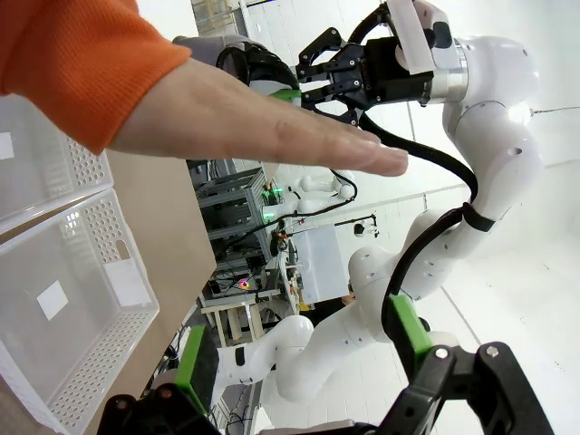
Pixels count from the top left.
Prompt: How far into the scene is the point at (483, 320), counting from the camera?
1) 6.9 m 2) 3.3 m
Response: 2) 3.3 m

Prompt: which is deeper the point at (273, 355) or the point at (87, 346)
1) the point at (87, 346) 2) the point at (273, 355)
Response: 2) the point at (273, 355)

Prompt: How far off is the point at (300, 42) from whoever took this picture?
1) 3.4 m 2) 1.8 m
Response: 1) 3.4 m

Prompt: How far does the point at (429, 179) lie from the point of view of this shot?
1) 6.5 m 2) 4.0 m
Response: 2) 4.0 m

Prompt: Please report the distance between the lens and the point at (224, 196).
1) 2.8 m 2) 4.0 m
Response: 1) 2.8 m

